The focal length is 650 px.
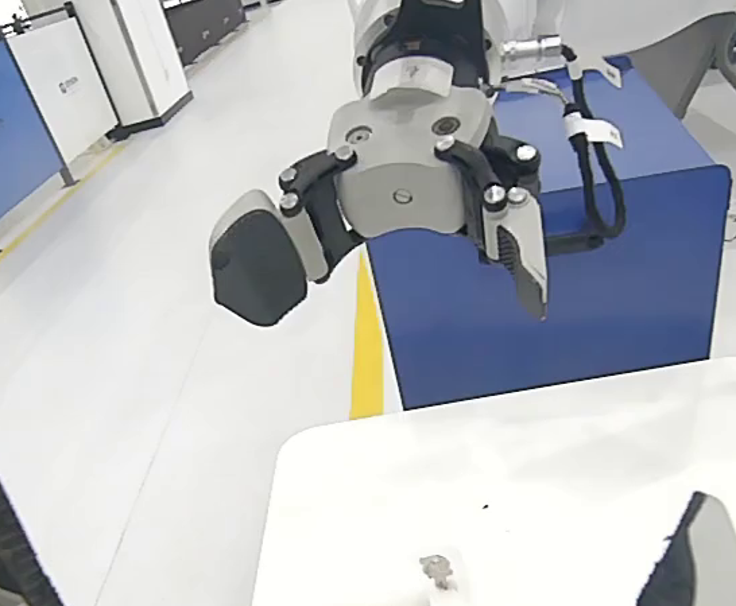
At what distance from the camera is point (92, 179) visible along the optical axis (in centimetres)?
522.9

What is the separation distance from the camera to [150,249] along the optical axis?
350.5 centimetres

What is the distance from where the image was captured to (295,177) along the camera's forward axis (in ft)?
1.02

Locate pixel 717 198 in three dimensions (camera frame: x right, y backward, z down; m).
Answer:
(0.380, -0.747, -0.112)

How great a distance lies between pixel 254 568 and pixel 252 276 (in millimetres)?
1306

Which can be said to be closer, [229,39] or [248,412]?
[248,412]

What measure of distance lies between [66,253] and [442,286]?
3480mm

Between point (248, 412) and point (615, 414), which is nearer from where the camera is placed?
point (615, 414)

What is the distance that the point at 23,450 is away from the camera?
208.0 cm

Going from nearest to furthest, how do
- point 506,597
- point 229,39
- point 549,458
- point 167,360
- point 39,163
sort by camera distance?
point 506,597 < point 549,458 < point 167,360 < point 39,163 < point 229,39

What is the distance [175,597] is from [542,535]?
109.8cm

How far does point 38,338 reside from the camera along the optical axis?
286.6 cm

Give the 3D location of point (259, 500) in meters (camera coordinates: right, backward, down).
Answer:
(-0.286, -1.632, 0.509)

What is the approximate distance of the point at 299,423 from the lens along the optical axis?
6.210ft

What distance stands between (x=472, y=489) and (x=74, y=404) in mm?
1982

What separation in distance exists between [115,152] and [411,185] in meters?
6.11

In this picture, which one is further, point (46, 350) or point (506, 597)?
point (46, 350)

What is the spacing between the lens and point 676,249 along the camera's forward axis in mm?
776

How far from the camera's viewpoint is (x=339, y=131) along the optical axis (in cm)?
31.5

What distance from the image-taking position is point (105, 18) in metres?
6.06

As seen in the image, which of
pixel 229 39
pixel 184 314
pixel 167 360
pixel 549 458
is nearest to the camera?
pixel 549 458

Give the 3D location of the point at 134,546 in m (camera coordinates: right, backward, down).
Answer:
(-0.608, -1.563, 0.615)

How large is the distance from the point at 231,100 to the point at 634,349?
20.395ft
